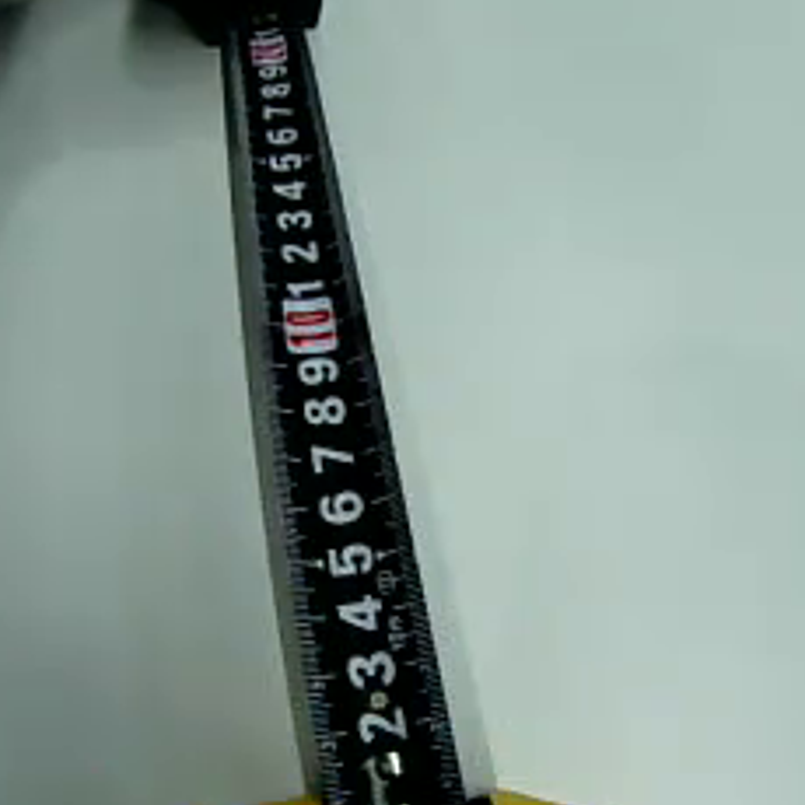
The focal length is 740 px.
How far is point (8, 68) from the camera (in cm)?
20.9
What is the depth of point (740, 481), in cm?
14.6
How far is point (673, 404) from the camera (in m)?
0.15
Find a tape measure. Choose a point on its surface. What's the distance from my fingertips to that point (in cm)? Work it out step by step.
Where the fingertips would meet: at (427, 765), depth ≈ 12.5 cm
Tape measure: at (348, 575), depth ≈ 12.5 cm
Forward = object depth - fingertip depth = 12.5 - 12.5 = 0.0 cm
Right of the fingertips ≈ -1.4 cm
Down from the fingertips ≈ -3.6 cm
Straight-line distance = √(forward² + right² + down²) = √(0.0² + (-1.4)² + (-3.6)²) = 3.9 cm
